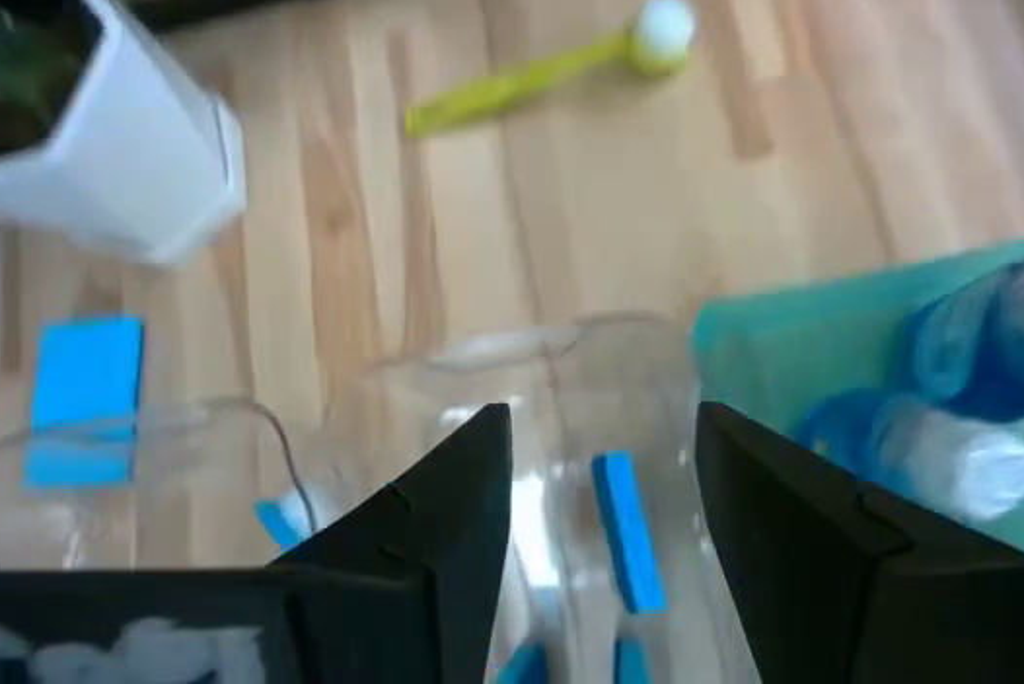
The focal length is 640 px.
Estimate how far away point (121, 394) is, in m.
0.398
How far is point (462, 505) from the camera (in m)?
0.069
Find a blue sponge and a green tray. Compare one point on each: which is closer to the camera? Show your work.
Blue sponge: at (623, 519), depth ~ 25.4 cm
Green tray: at (797, 343), depth ~ 36.7 cm
Depths: 25.4 < 36.7
Closer: blue sponge
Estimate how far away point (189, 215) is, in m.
0.400
